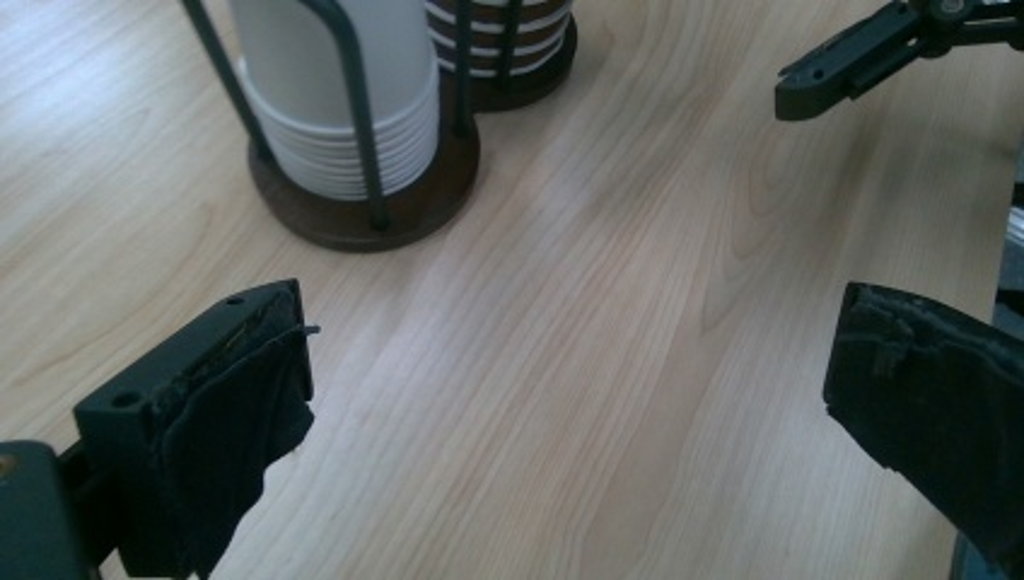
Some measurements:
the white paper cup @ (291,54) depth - 168 mm
